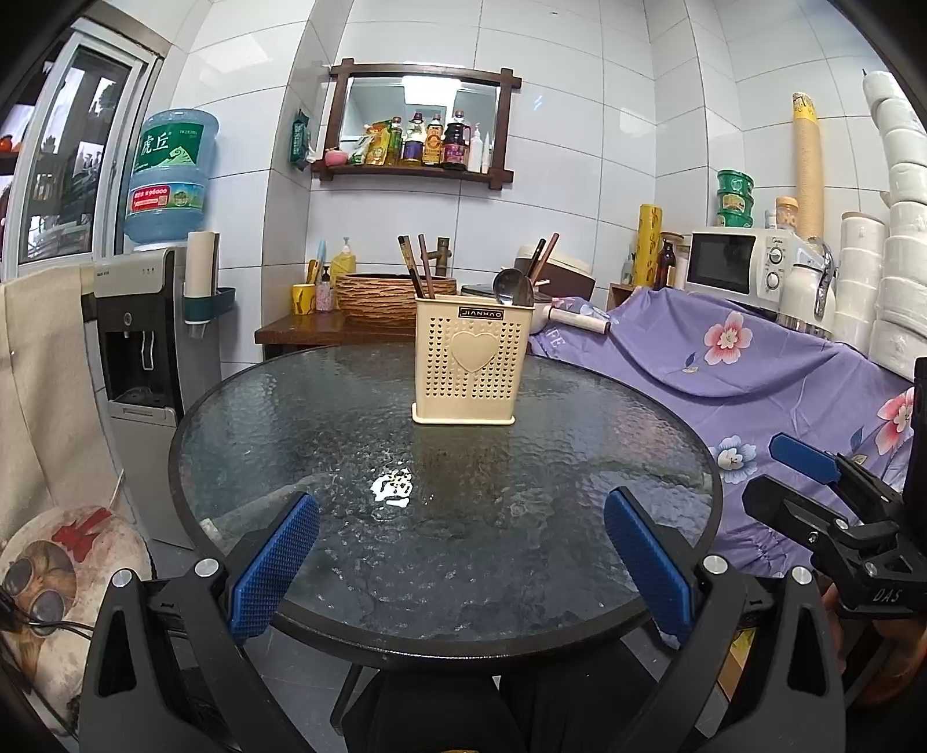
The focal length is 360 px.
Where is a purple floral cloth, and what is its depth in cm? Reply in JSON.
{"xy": [741, 377], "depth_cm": 67.1}
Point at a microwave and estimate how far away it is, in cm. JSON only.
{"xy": [741, 265], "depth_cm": 78.6}
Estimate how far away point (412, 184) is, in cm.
121.2
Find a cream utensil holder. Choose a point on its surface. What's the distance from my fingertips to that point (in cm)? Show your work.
Where the fingertips would meet: at (462, 482), depth ≈ 13.1 cm
Cream utensil holder: at (471, 341), depth ≈ 41.9 cm
Ahead = object depth − fingertip depth = 41.9 − 13.1 = 28.8 cm
Right of the fingertips ≈ 1.0 cm
Down from the fingertips ≈ -9.2 cm
Straight-line distance = √(ahead² + right² + down²) = √(28.8² + 1.0² + (-9.2)²) = 30.3 cm
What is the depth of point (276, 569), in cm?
8.0
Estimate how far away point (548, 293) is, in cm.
116.9
